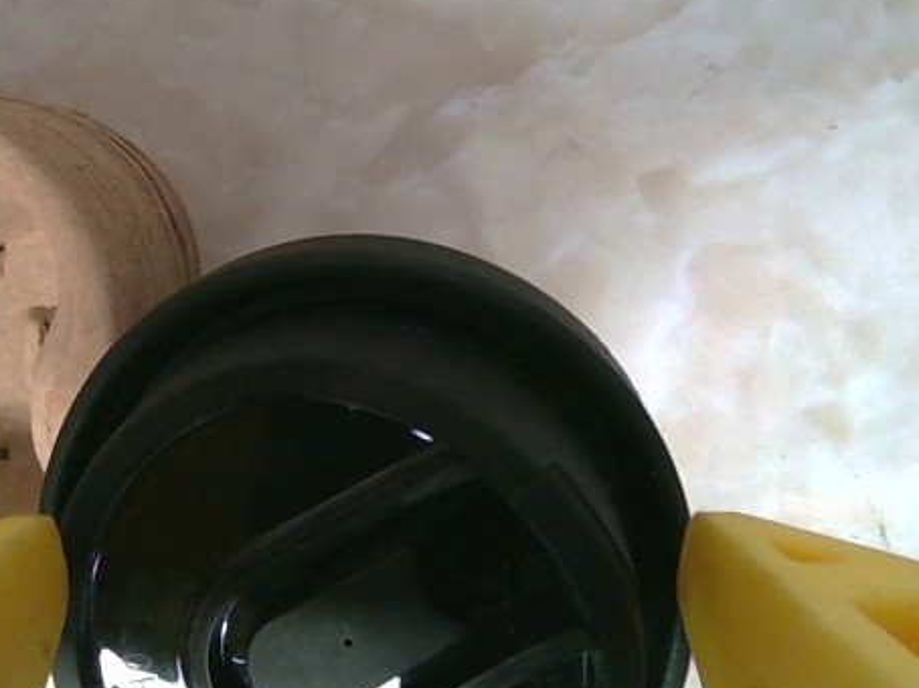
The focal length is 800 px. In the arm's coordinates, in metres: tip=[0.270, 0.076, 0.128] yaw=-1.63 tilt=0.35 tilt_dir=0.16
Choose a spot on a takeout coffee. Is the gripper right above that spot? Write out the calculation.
Takeout coffee: pixel (365, 369)
Going straight down, the gripper lands at: (374, 554)
Error right in the image ≈ -0.001 m
Error up in the image ≈ 0.023 m
Image right, in the arm's axes = (cos(yaw), sin(yaw)) = (cos(-1.63), sin(-1.63)) = (-0.059, -0.998)
Image up, in the arm's axes = (-sin(yaw), cos(yaw)) = (0.998, -0.059)
Move = error right × image right + error up × image up = -0.001 × (-0.059, -0.998) + 0.023 × (0.998, -0.059) = (0.023, 0.000) m
New position = tip + move = (0.270, 0.076) + (0.023, 0.000) = (0.293, 0.076) m
Distance to move = √(0.023² + 0.000²) = 0.023 m
Lined up (within 0.02 m)? 0.023 ≥ 0.02, so no
